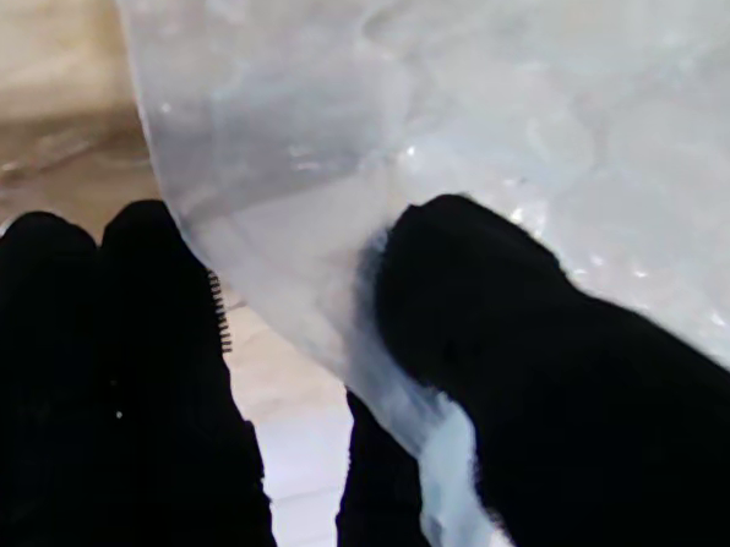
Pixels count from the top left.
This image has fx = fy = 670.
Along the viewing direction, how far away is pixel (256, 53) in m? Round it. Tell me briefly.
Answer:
Roughly 0.08 m from the viewpoint.
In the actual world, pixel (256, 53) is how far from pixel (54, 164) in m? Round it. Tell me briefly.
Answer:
Best guess: 0.04 m.
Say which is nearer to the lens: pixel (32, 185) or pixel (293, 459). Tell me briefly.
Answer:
Pixel (32, 185), it seems.
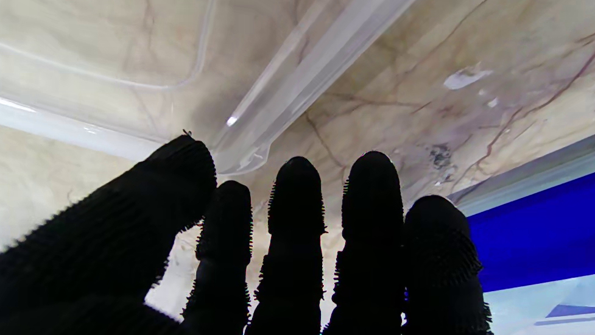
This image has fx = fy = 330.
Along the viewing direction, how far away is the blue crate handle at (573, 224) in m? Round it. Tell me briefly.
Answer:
Roughly 0.12 m from the viewpoint.
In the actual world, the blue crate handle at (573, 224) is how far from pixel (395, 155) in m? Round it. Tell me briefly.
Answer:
Best guess: 0.07 m.
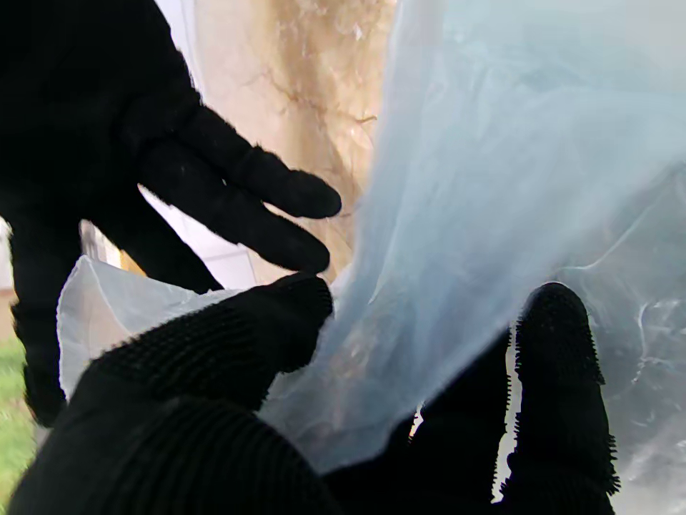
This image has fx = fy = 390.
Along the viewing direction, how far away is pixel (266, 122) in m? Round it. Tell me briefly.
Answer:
Roughly 0.41 m from the viewpoint.
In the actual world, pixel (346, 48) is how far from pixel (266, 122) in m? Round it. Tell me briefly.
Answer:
Best guess: 0.19 m.
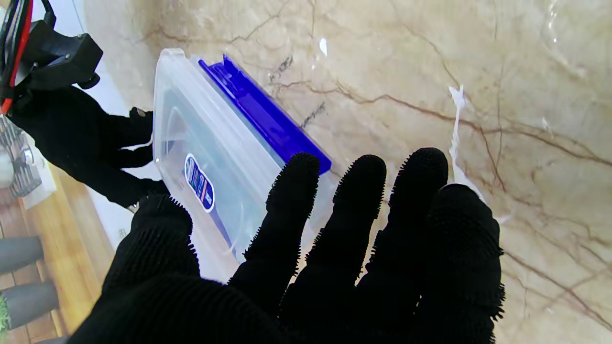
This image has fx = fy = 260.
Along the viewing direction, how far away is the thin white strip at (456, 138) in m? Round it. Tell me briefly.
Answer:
Roughly 0.15 m from the viewpoint.
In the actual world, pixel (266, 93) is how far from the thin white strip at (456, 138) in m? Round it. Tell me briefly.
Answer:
Best guess: 0.17 m.
